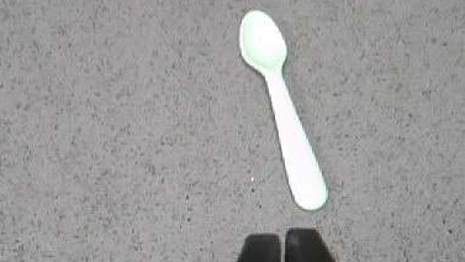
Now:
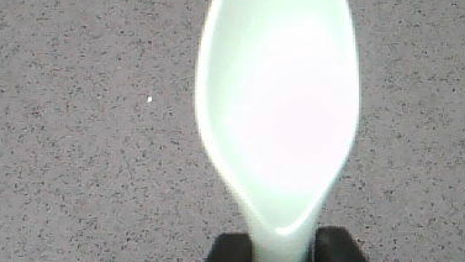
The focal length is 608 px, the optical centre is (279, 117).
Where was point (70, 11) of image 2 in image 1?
out of view
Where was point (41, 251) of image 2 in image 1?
[76, 158]
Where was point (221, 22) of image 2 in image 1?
moved
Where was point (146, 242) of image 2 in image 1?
[181, 147]
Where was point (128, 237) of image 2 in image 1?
[164, 143]
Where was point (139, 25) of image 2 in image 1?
out of view
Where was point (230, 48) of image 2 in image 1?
moved
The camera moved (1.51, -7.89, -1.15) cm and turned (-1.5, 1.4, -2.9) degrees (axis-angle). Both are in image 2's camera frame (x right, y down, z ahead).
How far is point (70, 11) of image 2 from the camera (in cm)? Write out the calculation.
Match in image 1: out of view, so can't triangulate
Estimated depth: about 50.5 cm
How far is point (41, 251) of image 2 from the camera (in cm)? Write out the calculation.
Match in image 1: (76, 158)
Lens distortion: small
With the camera's turn undone = (76, 158) rotated by (1.5, -1.4, 2.9) degrees = (58, 132)
Disparity in y = 132 - 251 = -119 px
Pixels from centre = 132 - 117 = 15 px
Depth = (focal length * move down - pixels from centre * move ahead) / disparity = (608 * (-7.89) - 15 * (-1.15)) / (-119) = (-4797.12 - (-17.25)) / (-119) = -4779.87 / (-119) = 40.2 cm
